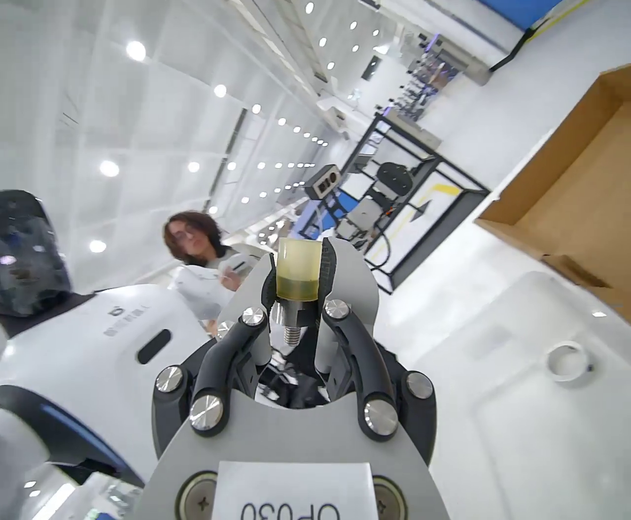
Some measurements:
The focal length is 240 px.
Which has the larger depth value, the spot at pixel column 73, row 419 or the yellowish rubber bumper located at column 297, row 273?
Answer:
the spot at pixel column 73, row 419
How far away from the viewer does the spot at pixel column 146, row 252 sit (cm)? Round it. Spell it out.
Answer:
four hundred forty-six centimetres
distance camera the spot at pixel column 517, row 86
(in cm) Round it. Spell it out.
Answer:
two hundred twenty-eight centimetres
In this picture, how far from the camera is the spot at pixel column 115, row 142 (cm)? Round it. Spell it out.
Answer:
two hundred ninety centimetres
